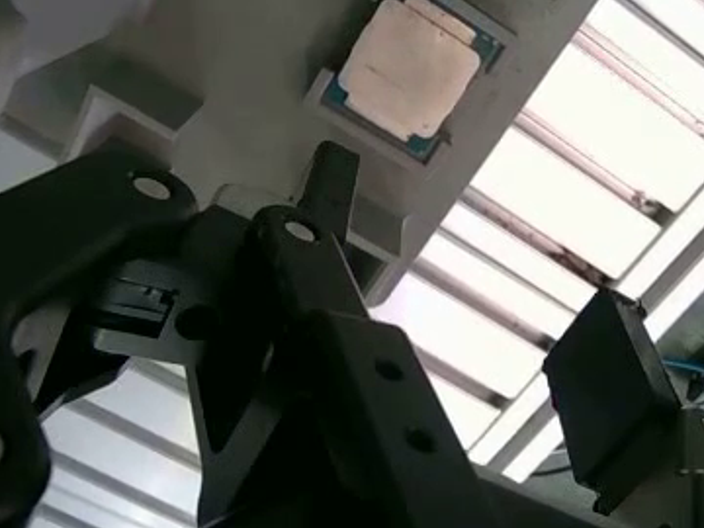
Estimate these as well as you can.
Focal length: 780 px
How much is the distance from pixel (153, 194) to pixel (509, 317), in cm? approx. 26.8 cm
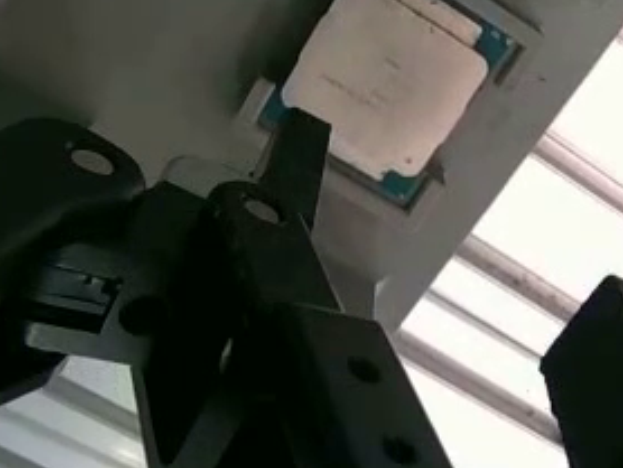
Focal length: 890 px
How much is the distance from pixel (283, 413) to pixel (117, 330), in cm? approx. 3.2 cm
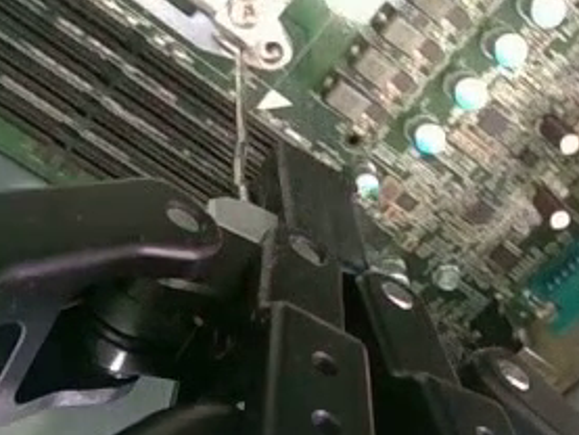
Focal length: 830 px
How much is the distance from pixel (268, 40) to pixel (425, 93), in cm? approx. 4.4 cm
